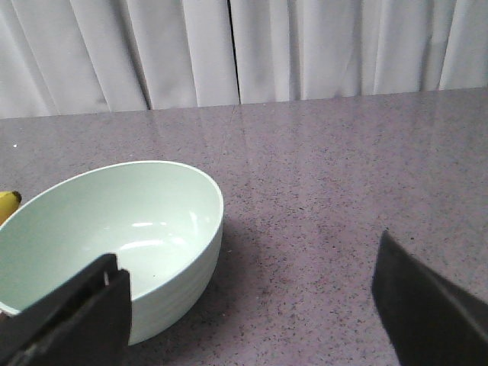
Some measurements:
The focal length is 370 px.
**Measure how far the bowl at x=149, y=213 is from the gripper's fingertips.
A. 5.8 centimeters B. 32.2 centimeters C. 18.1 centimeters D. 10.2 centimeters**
B.

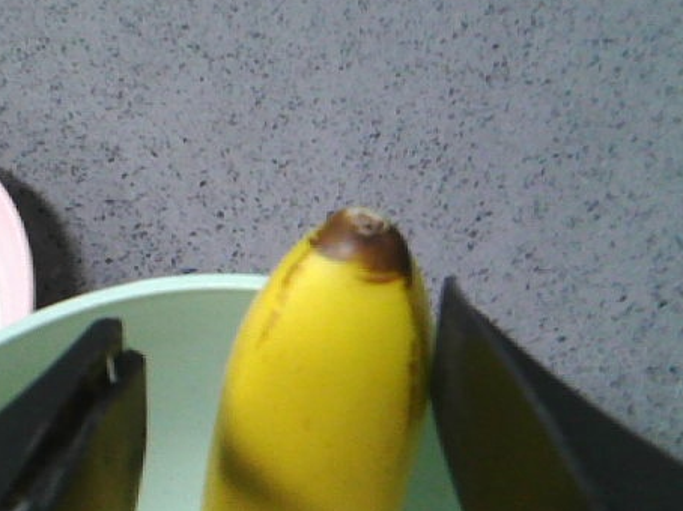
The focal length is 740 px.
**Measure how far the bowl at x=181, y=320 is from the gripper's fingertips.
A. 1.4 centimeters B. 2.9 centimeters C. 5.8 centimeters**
C.

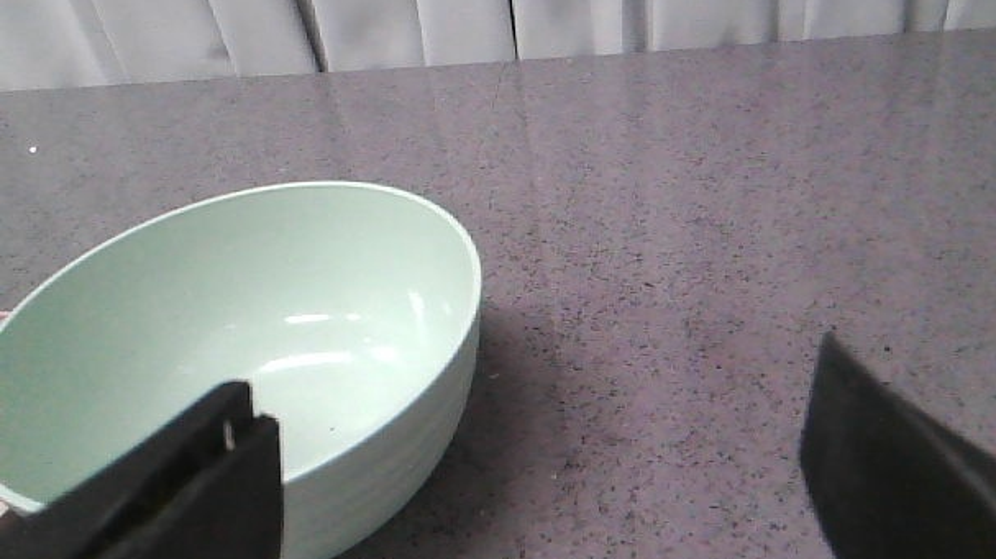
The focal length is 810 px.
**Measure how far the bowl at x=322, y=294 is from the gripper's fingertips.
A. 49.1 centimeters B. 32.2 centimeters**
B.

